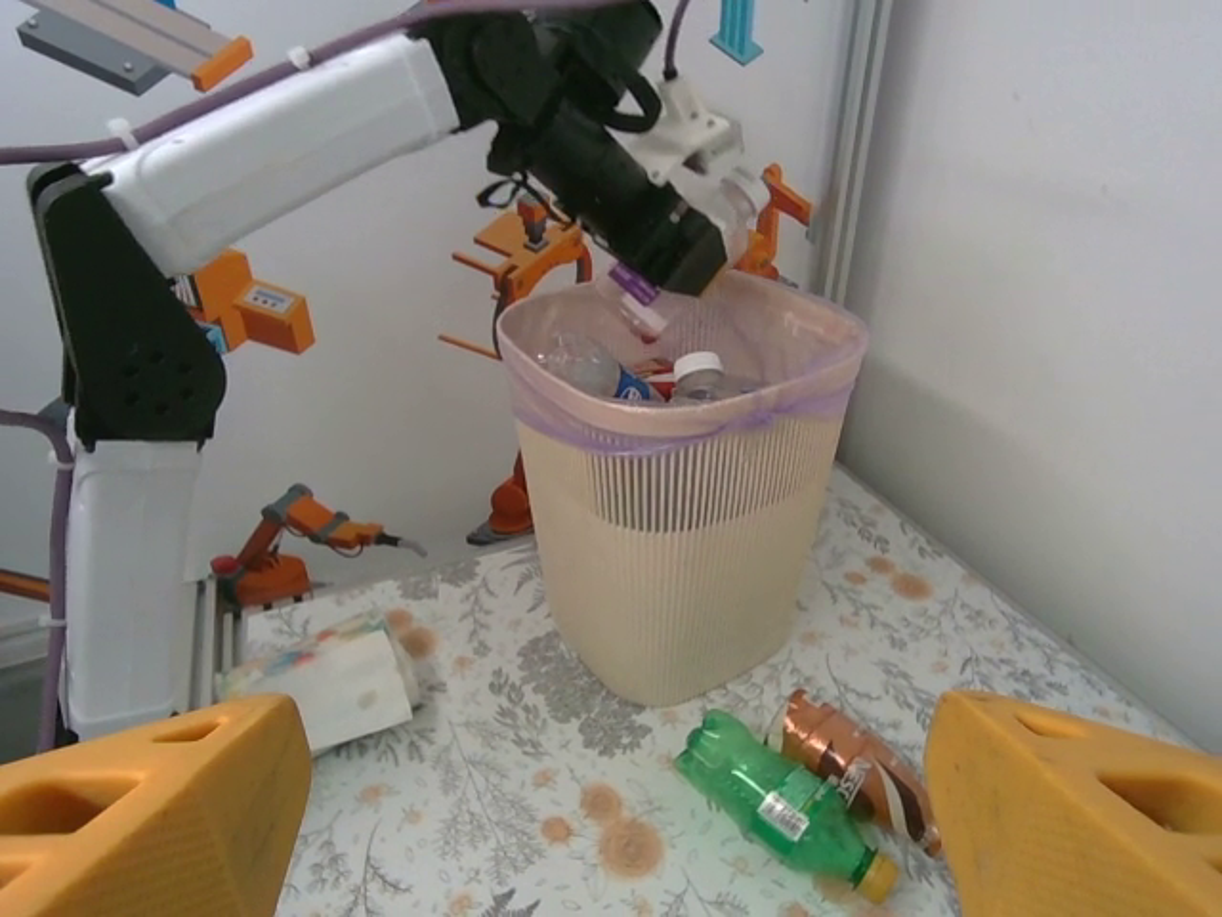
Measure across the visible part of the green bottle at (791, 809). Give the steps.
True size: about 5.7 cm
Edge pixels: (765, 844), (817, 778)
Size in pixels = sqrt((817 - 765)^2 + (844 - 778)^2) = 84 px
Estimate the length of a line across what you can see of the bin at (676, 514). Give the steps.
True size: about 24.1 cm
Edge pixels: (532, 512), (833, 457)
Size in pixels = sqrt((833 - 532)^2 + (512 - 457)^2) = 306 px
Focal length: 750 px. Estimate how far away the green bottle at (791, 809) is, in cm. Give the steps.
Distance = focal length * true size / size in pixels = 750 * 5.7 / 84 = 50.9 cm
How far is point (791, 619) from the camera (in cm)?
68.5
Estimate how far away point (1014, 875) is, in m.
0.076
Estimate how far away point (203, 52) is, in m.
0.574
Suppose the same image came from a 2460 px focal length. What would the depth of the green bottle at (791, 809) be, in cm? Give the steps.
Distance = focal length * true size / size in pixels = 2460 * 5.7 / 84 = 166.9 cm
